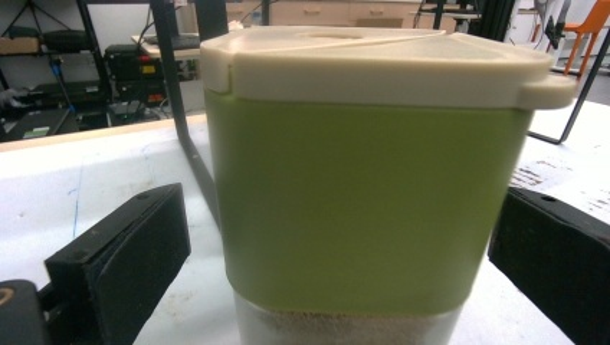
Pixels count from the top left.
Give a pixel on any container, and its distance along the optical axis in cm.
360,209, 6 centimeters
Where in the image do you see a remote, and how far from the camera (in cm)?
The camera can't see the remote from here.
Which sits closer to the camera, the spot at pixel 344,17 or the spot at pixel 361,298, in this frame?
the spot at pixel 361,298
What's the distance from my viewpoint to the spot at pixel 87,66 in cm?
About 246 centimeters from the camera.
